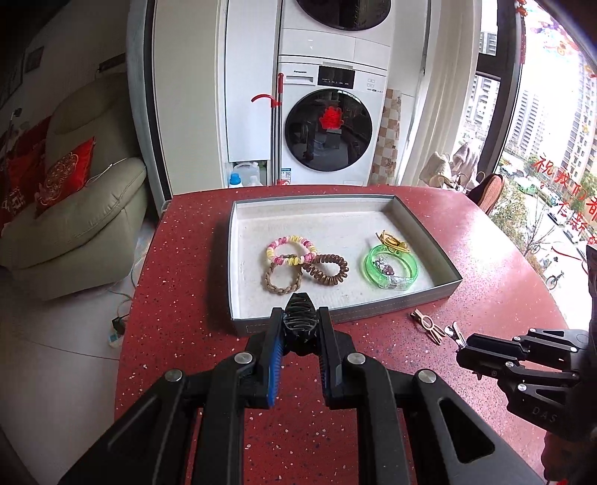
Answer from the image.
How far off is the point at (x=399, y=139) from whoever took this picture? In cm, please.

127 cm

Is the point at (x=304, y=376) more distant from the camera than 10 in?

no

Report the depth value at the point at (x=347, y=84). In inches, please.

37 in

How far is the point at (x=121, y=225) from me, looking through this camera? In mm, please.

643 mm

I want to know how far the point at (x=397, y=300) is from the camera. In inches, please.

9 in

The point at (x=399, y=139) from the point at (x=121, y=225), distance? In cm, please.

157 cm

